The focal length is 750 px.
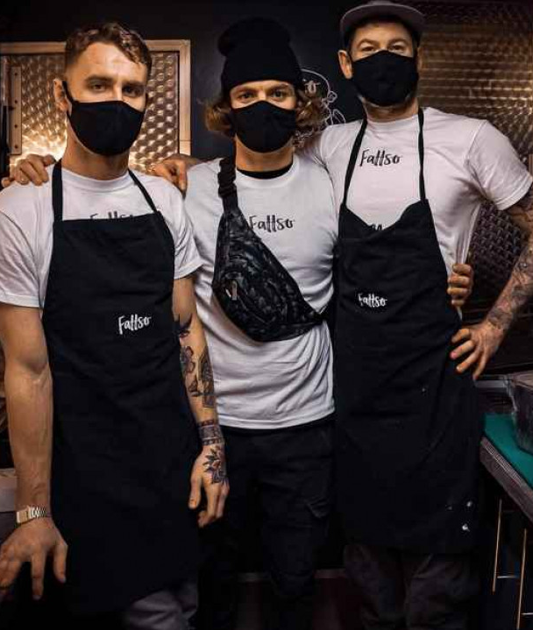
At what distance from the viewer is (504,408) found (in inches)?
91.6

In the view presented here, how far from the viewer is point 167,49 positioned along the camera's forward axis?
128 inches

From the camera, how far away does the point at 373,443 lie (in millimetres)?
2123

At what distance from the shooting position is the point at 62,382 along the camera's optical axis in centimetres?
177

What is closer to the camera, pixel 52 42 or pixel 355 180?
pixel 355 180

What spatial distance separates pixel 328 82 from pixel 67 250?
192 centimetres

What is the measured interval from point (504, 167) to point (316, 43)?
1571mm

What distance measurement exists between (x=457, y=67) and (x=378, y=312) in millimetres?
1750

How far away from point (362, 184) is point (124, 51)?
29.4 inches

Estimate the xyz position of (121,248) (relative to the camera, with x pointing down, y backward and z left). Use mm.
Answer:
(-161, -1805, 349)

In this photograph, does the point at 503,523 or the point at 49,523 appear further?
the point at 503,523

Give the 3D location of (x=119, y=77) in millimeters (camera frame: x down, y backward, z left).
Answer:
(-564, -1773, 348)

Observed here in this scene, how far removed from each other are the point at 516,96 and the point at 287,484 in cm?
213

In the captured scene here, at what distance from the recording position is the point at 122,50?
1772 mm

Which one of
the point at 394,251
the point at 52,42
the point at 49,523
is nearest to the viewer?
the point at 49,523

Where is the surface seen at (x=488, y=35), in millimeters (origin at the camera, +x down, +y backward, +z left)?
(-1244, -3299, -989)

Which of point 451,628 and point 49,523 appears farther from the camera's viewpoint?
point 451,628

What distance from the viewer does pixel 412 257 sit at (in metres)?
2.03

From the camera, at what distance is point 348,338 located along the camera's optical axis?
215 cm

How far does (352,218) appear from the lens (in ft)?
6.92

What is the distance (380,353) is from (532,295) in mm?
476

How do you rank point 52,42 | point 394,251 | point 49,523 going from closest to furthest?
point 49,523 → point 394,251 → point 52,42

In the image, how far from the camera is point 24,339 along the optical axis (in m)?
1.67
